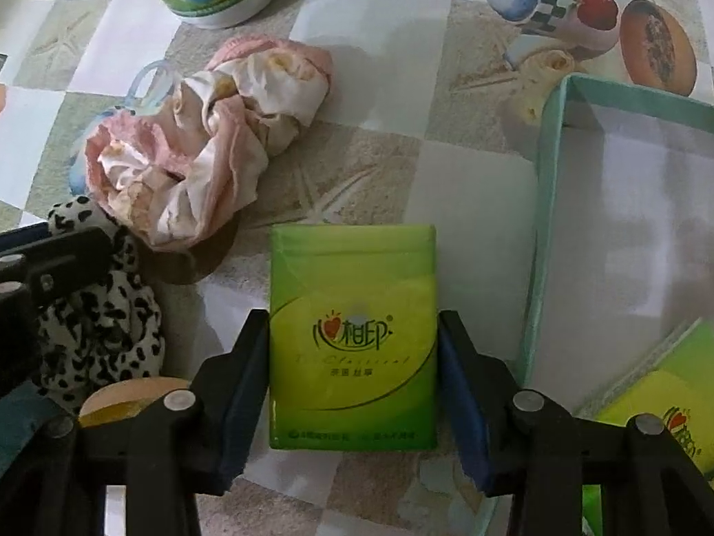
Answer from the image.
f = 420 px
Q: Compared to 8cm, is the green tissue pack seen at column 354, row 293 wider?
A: No
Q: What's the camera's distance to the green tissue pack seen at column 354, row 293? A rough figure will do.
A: 11cm
